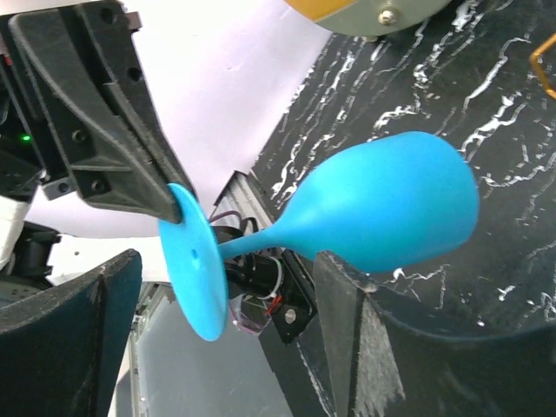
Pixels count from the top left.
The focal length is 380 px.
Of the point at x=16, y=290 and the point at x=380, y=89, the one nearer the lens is the point at x=16, y=290.
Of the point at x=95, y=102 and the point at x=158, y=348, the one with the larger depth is the point at x=158, y=348.
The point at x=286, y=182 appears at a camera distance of 64.9 cm.
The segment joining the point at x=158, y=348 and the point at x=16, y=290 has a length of 45.1 cm.
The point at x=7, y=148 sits 27.4 cm from the camera.
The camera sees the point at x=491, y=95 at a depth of 40.5 cm.
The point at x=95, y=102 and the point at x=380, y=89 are 44.6 cm apart.
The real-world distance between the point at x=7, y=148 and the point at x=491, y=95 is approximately 45.3 cm.
